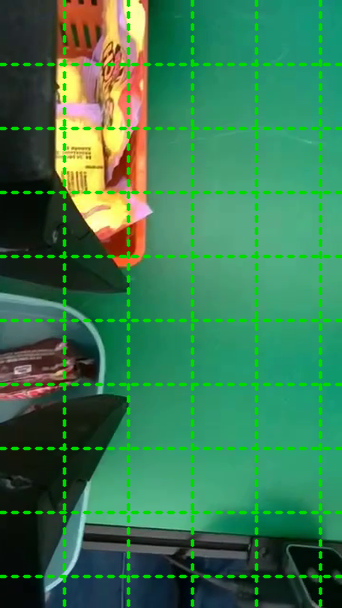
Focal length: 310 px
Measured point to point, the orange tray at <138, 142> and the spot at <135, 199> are 2.8 centimetres apart.
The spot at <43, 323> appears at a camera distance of 20.1 centimetres.
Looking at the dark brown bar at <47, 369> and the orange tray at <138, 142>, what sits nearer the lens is the orange tray.
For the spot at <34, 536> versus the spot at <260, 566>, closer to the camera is the spot at <34, 536>.
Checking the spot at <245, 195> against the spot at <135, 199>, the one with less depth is the spot at <135, 199>.
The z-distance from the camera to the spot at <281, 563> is 21.9 centimetres.
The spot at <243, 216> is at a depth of 21.7 centimetres.
